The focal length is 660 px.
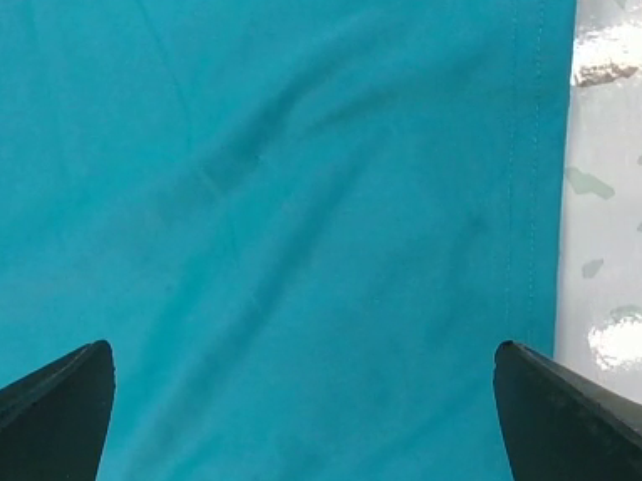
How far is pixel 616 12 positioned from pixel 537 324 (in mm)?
112

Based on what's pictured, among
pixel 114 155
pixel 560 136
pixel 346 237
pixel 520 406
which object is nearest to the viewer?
pixel 520 406

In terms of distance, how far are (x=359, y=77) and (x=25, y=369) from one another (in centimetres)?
21.5

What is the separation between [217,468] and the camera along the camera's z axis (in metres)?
0.29

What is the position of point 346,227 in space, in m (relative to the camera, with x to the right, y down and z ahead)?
(0.010, -0.005, 0.266)

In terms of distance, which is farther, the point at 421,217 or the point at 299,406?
the point at 299,406

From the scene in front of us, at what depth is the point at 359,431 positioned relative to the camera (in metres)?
0.27

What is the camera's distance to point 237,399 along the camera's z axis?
28.8 centimetres

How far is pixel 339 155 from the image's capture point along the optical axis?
0.26m

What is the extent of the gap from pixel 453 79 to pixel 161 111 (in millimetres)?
122

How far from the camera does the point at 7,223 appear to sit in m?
0.32

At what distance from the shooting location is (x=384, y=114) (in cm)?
25.7

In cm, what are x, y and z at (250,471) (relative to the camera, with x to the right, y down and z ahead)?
(-3.2, 10.4, 29.0)

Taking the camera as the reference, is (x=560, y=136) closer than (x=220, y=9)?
Yes

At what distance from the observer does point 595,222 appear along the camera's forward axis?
0.24 m

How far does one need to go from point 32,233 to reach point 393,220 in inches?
6.81

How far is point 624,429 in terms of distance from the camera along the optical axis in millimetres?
92

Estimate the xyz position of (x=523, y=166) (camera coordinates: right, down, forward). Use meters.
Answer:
(0.074, -0.027, 0.244)

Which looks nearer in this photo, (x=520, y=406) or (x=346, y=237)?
(x=520, y=406)

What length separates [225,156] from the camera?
27.8 cm

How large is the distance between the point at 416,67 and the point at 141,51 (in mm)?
118

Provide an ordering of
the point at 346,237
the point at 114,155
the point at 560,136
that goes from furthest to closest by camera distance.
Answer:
the point at 114,155, the point at 346,237, the point at 560,136

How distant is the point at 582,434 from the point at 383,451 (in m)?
0.18
